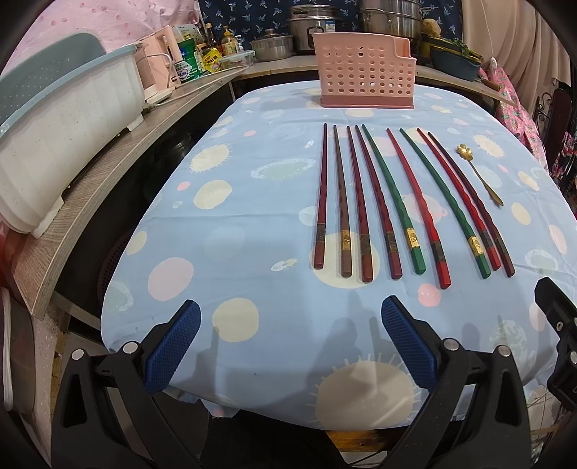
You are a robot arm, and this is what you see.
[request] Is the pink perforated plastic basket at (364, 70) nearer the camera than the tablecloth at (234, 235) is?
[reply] No
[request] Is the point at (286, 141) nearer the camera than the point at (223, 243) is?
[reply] No
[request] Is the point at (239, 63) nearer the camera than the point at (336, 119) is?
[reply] No
